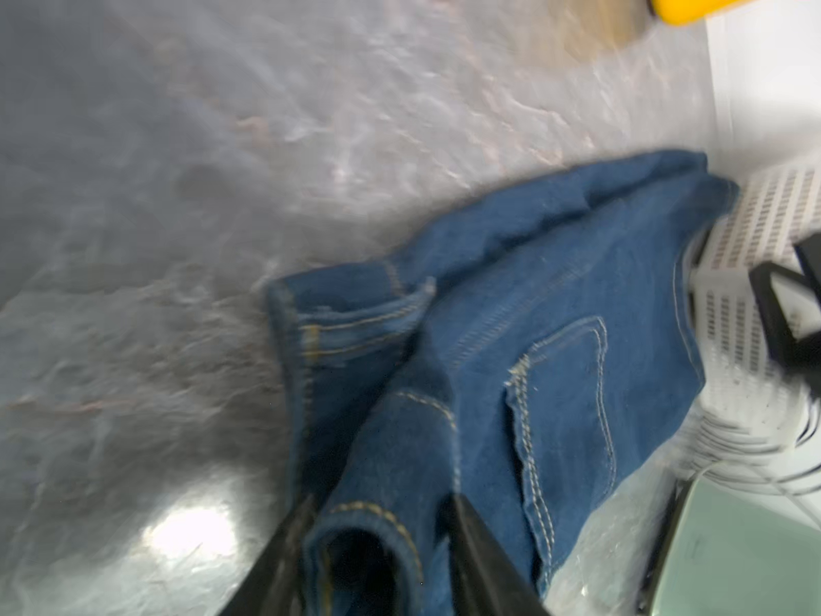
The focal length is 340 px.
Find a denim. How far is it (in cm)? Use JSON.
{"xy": [491, 362], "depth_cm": 15.5}
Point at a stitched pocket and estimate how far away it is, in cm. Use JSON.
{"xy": [555, 388], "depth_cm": 19.7}
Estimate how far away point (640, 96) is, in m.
0.245
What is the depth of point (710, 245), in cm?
40.0
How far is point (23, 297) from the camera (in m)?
0.073
